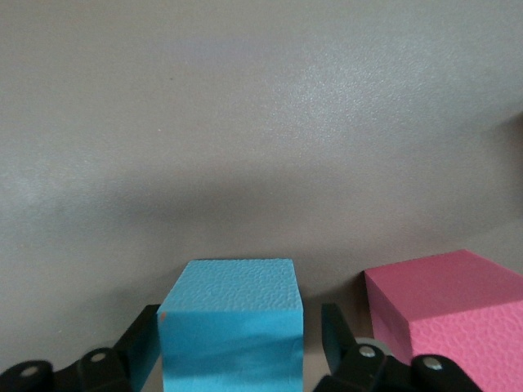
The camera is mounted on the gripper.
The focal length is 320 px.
Prompt: Before grasping the reddish-pink block located at (453, 314), does the gripper need to go left?
Response: no

Prompt: Q: how far are the fingertips from the light blue block located at (230, 322)? (Unit: cm)
Response: 4

Prompt: If I'm looking through this camera, how far away is the reddish-pink block located at (453, 314)? (Unit: cm)
Response: 12

